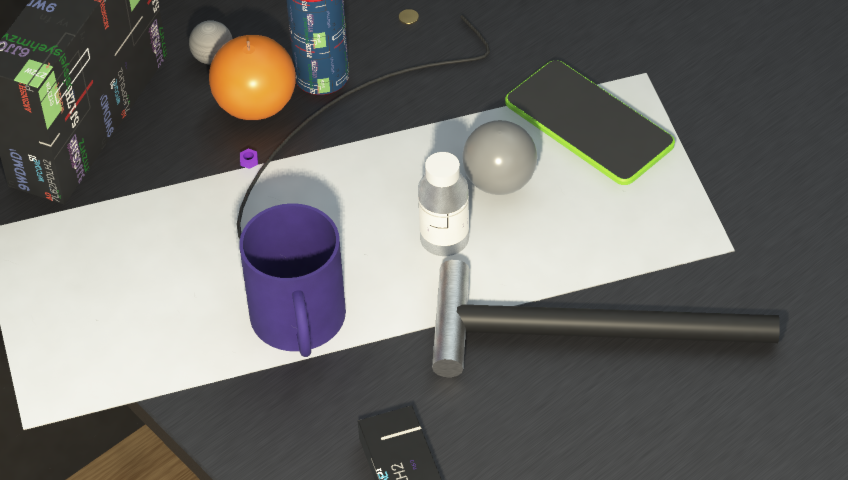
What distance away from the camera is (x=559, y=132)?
2.119 m

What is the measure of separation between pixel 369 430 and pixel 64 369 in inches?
11.24

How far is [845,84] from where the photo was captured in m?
2.161

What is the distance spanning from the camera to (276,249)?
78.33 inches

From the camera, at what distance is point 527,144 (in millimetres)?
2044

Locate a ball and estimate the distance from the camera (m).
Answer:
(499, 157), 2.031 m

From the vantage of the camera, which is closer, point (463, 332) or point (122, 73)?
point (463, 332)

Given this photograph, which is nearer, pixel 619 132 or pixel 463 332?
pixel 463 332

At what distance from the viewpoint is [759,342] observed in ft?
6.419

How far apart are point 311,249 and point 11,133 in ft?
0.976

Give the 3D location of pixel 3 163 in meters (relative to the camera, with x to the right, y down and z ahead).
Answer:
(-0.389, -0.071, 2.080)

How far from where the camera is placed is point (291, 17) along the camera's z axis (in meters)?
2.101

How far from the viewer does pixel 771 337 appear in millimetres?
1949

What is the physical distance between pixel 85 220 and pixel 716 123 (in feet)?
1.970

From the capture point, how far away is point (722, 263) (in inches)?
79.74

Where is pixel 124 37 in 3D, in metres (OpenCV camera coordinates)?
(-0.281, -0.190, 2.105)

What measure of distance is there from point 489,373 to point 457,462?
9.7cm
